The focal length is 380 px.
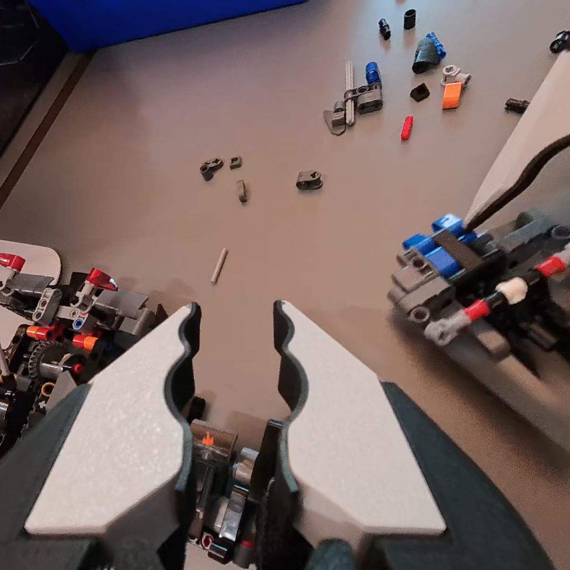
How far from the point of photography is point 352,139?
0.864 ft

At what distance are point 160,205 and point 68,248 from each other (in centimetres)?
8.1

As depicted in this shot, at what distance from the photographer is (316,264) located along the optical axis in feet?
0.731

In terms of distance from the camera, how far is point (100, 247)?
27.5 cm

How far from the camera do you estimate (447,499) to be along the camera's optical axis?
65mm

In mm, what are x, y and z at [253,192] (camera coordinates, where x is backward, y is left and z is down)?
(-263, 23, -59)

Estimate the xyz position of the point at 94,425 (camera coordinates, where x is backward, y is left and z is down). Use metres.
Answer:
(-0.073, 0.041, 0.030)

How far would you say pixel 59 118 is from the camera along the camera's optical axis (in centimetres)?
38.1

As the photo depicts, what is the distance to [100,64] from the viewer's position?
0.407 metres

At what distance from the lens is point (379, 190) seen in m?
0.238

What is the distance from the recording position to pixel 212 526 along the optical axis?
0.497 feet

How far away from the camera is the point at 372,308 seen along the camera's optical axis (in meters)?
0.201

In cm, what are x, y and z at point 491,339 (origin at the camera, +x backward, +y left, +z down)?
(-15.8, -7.9, 2.3)
